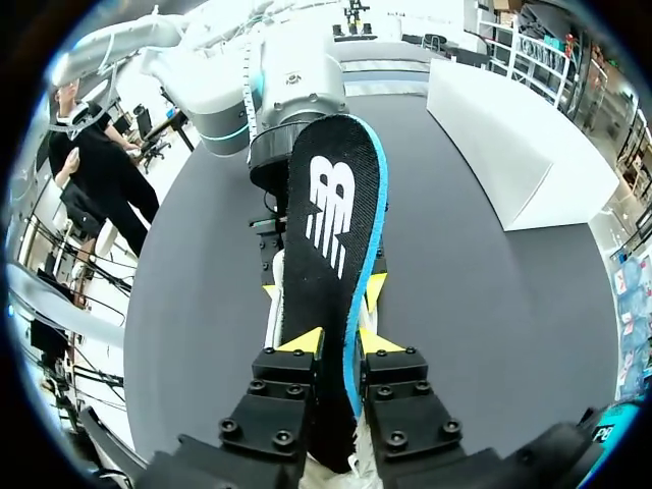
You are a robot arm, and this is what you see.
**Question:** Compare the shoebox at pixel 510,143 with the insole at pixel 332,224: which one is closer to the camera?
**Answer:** the insole

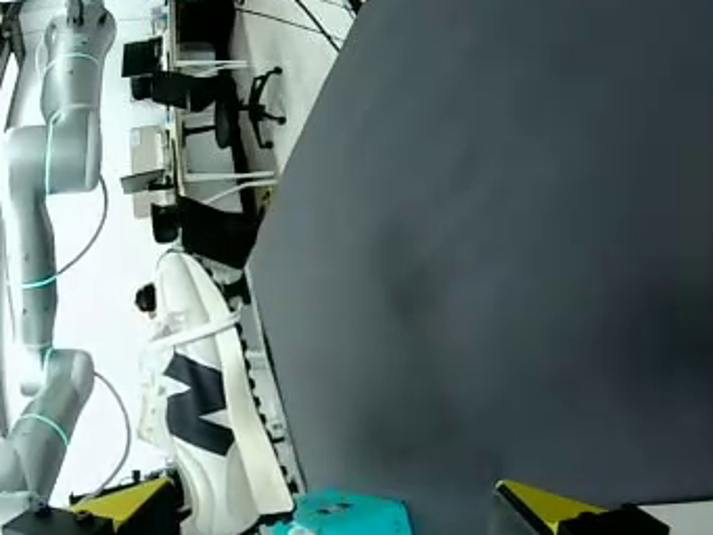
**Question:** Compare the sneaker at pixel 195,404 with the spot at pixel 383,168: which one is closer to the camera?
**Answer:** the sneaker at pixel 195,404

